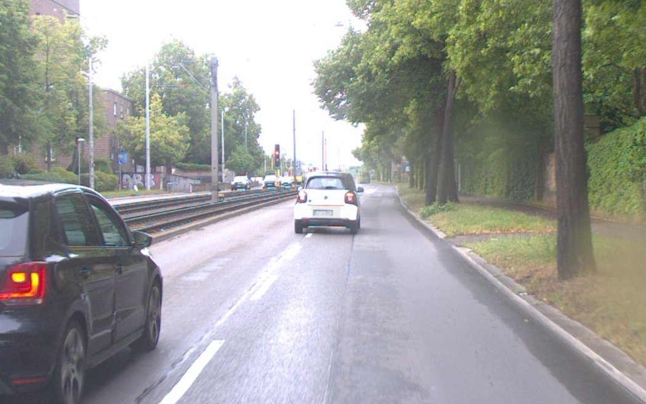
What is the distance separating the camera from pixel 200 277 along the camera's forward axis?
49.5 feet

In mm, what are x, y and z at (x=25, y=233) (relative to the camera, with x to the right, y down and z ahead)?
(-1644, 165, 5647)

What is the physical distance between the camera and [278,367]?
806cm

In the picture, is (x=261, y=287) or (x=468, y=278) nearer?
(x=261, y=287)

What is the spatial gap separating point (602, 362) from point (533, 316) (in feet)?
9.49

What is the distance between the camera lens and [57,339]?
588cm

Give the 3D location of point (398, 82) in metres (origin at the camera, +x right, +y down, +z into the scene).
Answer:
(3.35, -5.05, 44.02)

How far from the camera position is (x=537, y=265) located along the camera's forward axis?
14.0 metres

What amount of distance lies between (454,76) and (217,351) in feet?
84.6

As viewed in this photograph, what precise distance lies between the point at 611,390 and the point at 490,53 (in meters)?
24.0

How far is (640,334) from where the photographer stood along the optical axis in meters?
8.47

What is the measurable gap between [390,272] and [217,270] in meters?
2.75

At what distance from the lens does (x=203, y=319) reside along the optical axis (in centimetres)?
1068

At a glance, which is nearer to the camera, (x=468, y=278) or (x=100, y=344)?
(x=100, y=344)

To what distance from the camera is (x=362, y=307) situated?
1160 cm

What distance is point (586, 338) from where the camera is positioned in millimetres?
8848

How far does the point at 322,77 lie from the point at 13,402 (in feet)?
129

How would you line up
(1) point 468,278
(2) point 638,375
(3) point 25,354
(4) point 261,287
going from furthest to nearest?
(1) point 468,278, (4) point 261,287, (2) point 638,375, (3) point 25,354

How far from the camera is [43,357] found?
18.9 feet

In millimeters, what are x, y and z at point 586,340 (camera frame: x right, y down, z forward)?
(2321, 1161, 8749)

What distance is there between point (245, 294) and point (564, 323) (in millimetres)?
4658

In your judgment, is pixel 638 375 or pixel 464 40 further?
pixel 464 40

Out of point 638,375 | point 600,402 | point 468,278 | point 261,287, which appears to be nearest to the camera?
point 600,402
